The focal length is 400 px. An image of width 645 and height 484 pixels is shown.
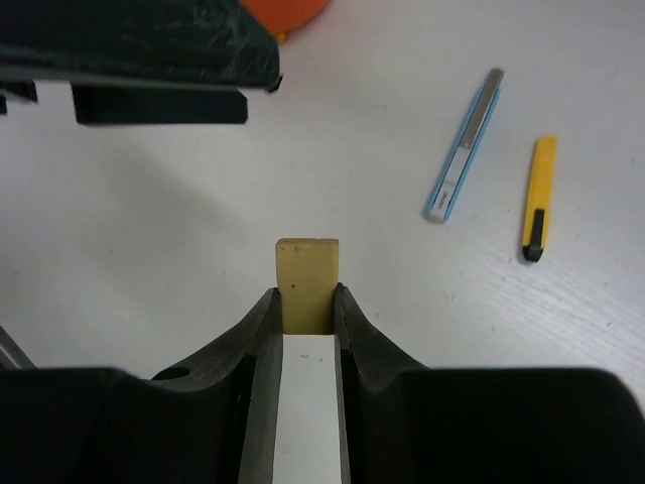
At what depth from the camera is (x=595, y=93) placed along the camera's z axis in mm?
311

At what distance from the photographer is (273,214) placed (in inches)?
13.28

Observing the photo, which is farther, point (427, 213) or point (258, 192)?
point (258, 192)

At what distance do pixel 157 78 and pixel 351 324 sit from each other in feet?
0.252

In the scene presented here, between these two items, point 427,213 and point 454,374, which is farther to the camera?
point 427,213

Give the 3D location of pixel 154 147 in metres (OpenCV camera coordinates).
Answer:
(-0.162, -0.093, 0.379)

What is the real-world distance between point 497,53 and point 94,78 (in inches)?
13.43

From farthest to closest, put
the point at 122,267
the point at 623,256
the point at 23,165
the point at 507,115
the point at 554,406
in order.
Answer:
the point at 23,165
the point at 122,267
the point at 507,115
the point at 623,256
the point at 554,406

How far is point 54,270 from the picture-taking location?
365 mm

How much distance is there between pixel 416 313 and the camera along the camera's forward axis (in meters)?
0.294

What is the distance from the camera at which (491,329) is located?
28.2 centimetres

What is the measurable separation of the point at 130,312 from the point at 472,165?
0.309m

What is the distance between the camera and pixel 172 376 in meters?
0.070

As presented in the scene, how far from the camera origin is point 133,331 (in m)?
0.334

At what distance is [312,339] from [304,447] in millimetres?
76

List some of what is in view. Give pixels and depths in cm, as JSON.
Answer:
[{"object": "counter", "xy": [151, 222], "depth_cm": 35.8}]

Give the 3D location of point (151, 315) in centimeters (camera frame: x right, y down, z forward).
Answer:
(-14.6, 5.9, 33.5)

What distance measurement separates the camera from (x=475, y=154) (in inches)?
12.40
